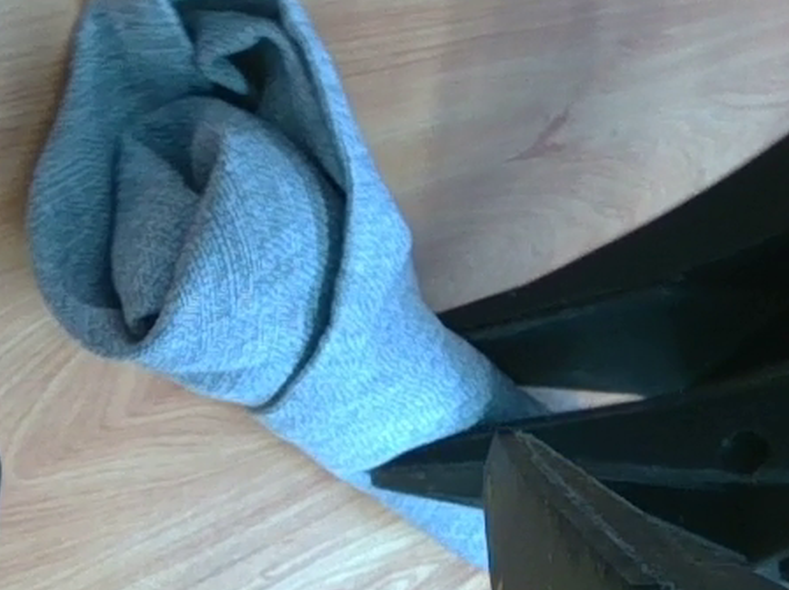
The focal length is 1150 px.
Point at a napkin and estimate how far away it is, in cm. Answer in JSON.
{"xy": [215, 213], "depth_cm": 18.5}
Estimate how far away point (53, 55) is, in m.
0.188
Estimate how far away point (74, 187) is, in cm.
19.3
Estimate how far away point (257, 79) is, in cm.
20.1
